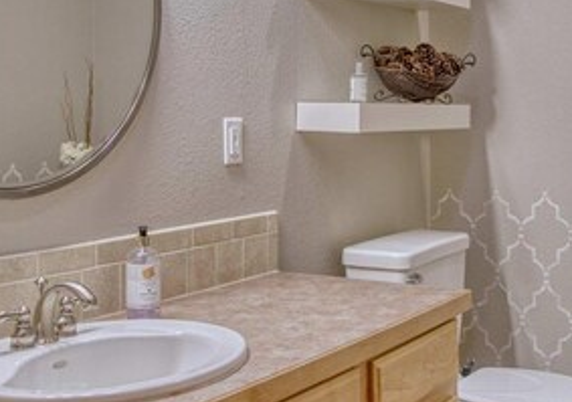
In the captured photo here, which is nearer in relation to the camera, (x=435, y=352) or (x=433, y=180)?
(x=435, y=352)

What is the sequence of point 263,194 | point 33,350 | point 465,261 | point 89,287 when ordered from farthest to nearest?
point 465,261
point 263,194
point 89,287
point 33,350

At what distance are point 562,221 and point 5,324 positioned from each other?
1.83m

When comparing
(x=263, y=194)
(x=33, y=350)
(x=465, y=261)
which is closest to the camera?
(x=33, y=350)

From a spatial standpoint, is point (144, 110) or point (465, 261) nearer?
point (144, 110)

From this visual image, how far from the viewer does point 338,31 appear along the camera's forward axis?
2.43m

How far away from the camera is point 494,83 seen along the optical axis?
2838 millimetres

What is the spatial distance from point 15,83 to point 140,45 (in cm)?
30

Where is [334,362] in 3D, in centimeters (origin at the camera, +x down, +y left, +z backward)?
(26, -8, -144)

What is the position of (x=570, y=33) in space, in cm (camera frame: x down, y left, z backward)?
(-54, -92, -269)

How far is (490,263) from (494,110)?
52 centimetres

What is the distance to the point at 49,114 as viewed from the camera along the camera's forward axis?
1.62 meters

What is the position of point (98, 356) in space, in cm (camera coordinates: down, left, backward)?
(26, 32, -150)

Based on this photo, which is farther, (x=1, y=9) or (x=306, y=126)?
(x=306, y=126)

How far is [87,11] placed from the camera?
168 cm

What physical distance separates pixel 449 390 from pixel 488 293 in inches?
43.9

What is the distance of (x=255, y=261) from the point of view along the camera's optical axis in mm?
2111

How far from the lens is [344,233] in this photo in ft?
8.14

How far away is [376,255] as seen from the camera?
91.8 inches

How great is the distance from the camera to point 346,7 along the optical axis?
2.46 m

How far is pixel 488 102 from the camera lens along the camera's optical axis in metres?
2.86

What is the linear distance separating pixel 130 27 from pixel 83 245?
1.47 feet

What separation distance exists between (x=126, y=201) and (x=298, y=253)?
0.62m
